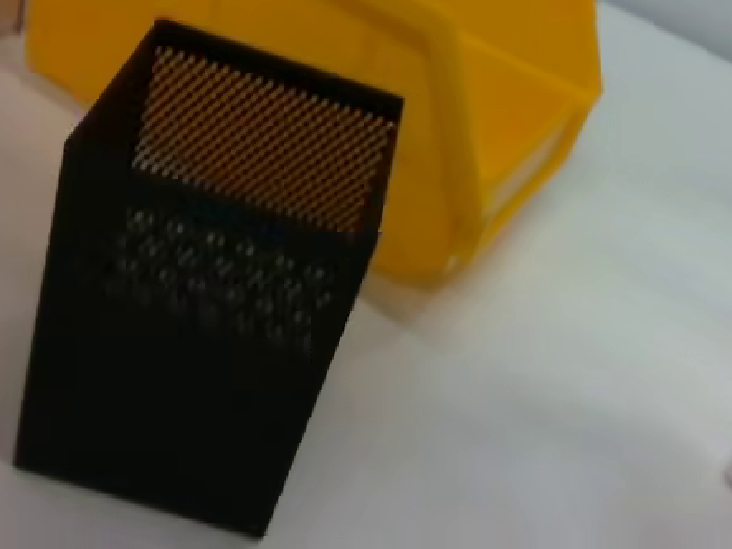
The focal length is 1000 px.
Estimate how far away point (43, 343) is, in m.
0.249
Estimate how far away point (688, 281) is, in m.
0.460
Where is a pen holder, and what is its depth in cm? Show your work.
Location: (227, 169)
Edges: (132, 498), (261, 53)
Size in the image = sqrt((261 - 132)**2 + (498 - 53)**2) = 463 px
Real size ~ 12.7 cm
Distance from the camera = focal length * real size / size in the image = 1000 * 12.7 / 463 = 27.4 cm
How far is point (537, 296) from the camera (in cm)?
41.7
